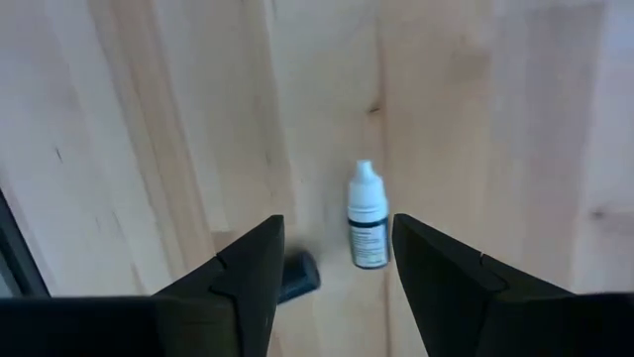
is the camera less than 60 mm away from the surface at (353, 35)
no
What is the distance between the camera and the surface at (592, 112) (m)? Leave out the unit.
0.136
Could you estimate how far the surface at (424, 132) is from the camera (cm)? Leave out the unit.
14.1
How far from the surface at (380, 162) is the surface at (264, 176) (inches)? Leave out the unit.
2.1
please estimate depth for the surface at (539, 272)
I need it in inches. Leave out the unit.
6.3
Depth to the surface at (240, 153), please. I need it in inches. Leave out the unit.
5.8
